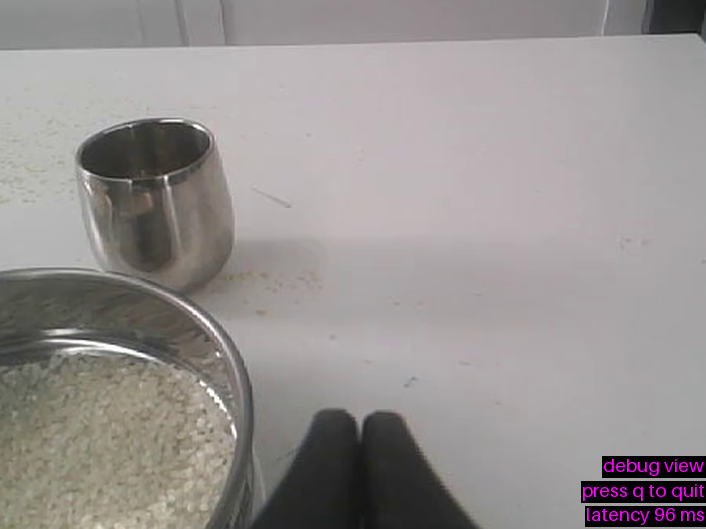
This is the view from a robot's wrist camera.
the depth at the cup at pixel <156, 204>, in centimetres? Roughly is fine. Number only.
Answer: 36
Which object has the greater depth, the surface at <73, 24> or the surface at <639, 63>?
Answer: surface at <73, 24>
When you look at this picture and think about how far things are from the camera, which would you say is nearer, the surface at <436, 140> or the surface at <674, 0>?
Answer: surface at <436, 140>
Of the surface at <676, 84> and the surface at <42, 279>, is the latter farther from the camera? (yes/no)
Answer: no
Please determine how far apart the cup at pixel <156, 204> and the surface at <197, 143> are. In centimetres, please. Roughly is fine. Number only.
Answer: 5
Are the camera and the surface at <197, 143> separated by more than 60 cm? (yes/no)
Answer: no
